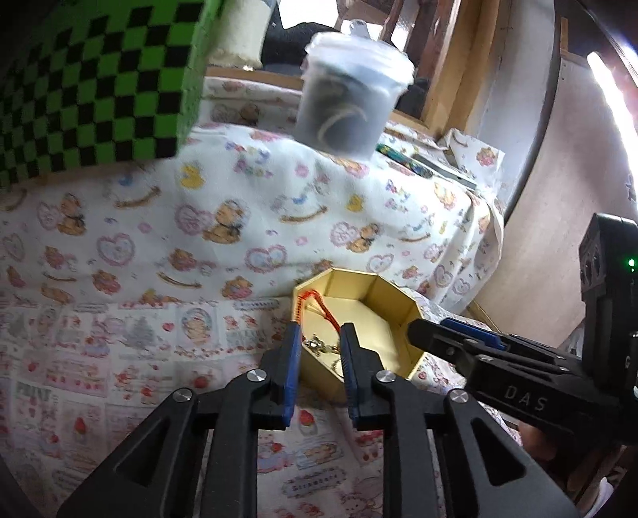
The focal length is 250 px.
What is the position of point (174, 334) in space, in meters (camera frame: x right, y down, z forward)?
(-0.120, 0.057, 0.175)

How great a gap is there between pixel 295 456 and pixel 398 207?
0.22 m

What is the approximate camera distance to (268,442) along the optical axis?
13.1cm

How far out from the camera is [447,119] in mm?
335

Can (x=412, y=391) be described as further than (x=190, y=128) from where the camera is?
No

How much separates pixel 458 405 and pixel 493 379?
0.04m

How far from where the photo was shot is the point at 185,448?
0.05 metres

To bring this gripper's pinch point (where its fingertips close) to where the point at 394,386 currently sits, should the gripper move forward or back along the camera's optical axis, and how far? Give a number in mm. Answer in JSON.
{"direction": "back", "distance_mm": 59}

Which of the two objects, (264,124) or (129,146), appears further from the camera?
(264,124)

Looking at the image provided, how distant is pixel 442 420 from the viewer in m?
0.06

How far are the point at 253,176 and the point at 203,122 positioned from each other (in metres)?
0.11

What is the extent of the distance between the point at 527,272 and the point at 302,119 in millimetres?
369

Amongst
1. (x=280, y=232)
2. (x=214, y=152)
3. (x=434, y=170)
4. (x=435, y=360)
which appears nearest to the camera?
(x=214, y=152)

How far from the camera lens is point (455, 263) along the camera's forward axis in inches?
11.55

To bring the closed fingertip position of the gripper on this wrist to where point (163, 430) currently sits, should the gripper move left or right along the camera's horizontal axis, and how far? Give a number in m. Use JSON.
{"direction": "left", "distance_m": 0.046}

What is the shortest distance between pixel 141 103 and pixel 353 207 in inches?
6.95

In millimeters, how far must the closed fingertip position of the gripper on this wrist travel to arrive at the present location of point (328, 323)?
102

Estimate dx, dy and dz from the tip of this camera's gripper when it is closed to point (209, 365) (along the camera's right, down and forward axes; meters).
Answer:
(-0.083, 0.042, 0.035)

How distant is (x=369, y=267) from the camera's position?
0.27 metres

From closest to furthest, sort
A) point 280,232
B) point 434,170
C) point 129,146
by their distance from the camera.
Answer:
point 129,146 → point 280,232 → point 434,170

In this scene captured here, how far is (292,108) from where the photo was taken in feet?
0.73

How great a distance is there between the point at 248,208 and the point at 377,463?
212 mm

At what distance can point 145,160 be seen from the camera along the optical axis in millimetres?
117

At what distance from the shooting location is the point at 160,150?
103 millimetres

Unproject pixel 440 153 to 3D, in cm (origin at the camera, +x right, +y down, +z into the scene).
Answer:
(20.7, -18.9, 34.3)

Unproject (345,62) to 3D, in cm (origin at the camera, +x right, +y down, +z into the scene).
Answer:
(2.1, -15.2, 13.5)
